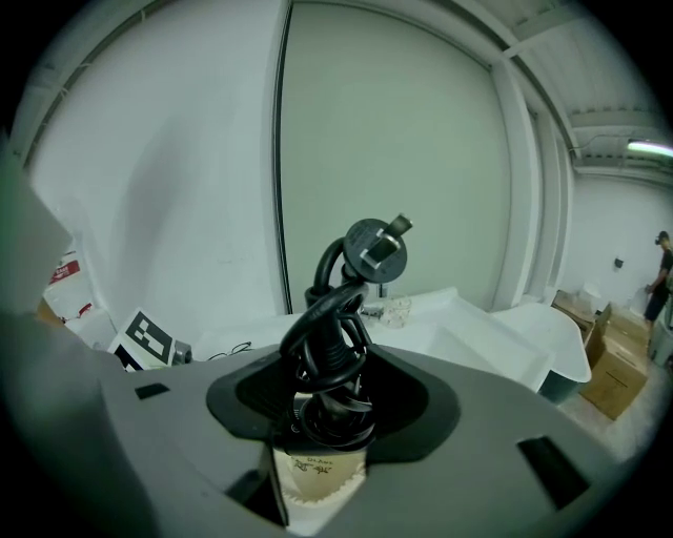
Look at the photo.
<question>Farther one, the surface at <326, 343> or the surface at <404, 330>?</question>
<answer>surface at <404, 330></answer>
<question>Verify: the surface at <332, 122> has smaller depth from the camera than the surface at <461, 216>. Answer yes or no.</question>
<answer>Yes.</answer>
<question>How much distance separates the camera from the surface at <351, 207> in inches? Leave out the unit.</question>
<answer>22.7</answer>
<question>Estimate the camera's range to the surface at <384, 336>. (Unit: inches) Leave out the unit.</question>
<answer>17.9</answer>
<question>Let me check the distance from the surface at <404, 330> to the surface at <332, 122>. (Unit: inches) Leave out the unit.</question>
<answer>30.8</answer>
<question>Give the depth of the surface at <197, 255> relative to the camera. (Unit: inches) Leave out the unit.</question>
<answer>14.9</answer>
